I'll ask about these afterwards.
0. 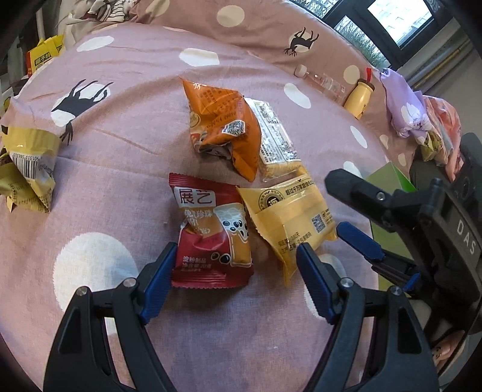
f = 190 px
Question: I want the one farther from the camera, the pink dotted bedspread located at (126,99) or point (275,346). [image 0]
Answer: Farther: the pink dotted bedspread located at (126,99)

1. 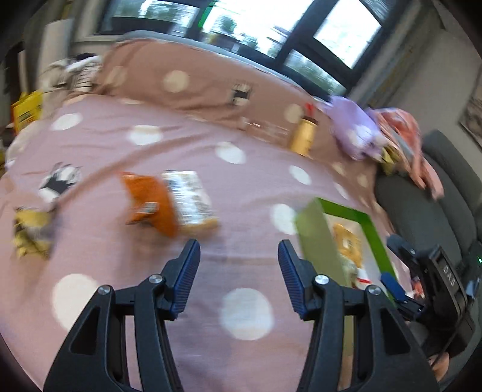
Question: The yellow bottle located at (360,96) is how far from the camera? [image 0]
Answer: 42.6 centimetres, roughly.

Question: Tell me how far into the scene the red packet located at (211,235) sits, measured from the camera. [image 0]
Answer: Roughly 11.2 centimetres.

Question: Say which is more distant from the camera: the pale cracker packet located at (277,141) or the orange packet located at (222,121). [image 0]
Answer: It's the pale cracker packet.

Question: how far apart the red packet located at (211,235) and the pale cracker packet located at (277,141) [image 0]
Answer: 12.5 centimetres or so.

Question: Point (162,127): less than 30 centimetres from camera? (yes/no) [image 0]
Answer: Yes.

